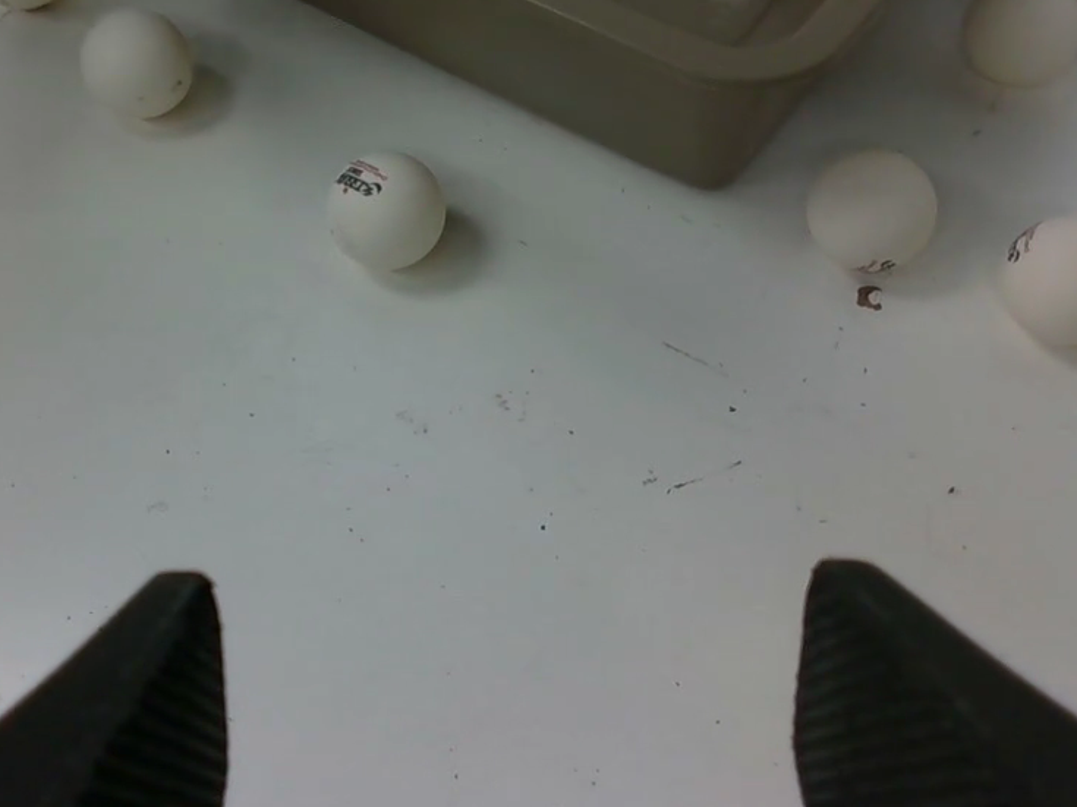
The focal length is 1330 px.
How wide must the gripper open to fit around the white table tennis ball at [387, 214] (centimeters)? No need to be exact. That'd be about 4 centimeters.
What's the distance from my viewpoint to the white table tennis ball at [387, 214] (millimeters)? Roughly 432 millimeters from the viewpoint.
